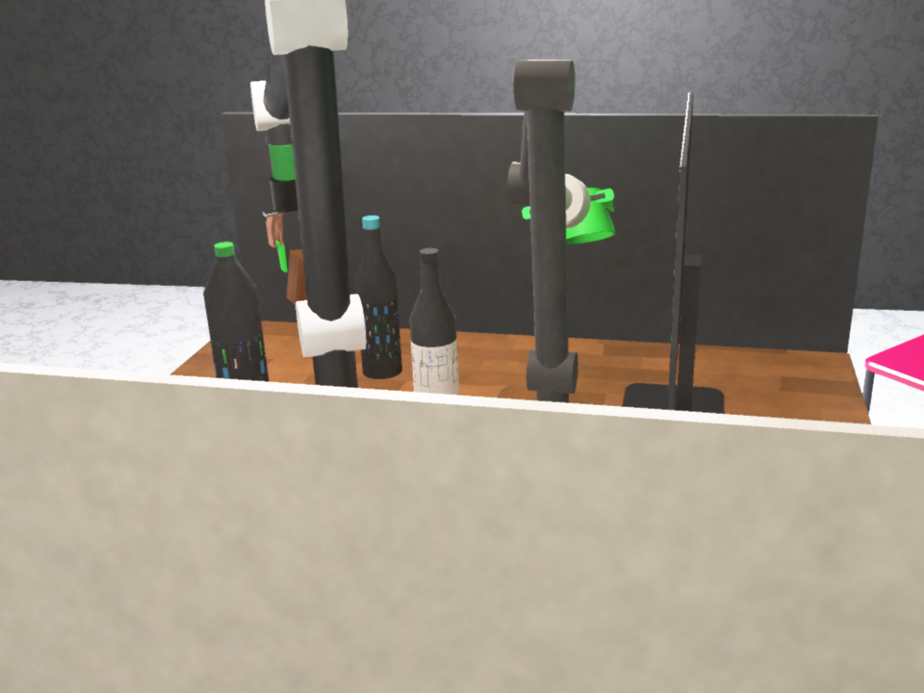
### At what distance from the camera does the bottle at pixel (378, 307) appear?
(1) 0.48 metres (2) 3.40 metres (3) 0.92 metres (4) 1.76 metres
(4)

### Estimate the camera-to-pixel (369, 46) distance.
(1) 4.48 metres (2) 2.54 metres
(1)

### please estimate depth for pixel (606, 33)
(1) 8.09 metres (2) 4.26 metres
(2)

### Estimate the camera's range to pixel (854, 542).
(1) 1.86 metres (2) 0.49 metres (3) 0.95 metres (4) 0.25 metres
(3)

